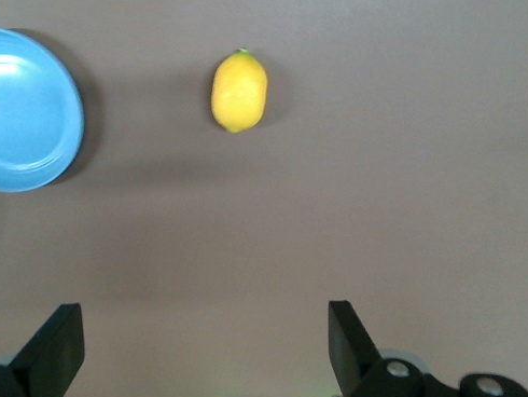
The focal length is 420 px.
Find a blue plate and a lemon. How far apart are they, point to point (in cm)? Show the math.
Blue plate: at (0, 107), depth ≈ 52.0 cm
Lemon: at (239, 90), depth ≈ 44.7 cm
Gap across the image ≈ 30.0 cm
Depth gap = 52.0 − 44.7 = 7.3 cm
Total distance = √(gap across the image² + depth gap²) = √(30.0² + 7.3²) = 30.9 cm
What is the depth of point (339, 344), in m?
0.134
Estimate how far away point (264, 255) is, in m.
0.573
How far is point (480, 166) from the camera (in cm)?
52.4
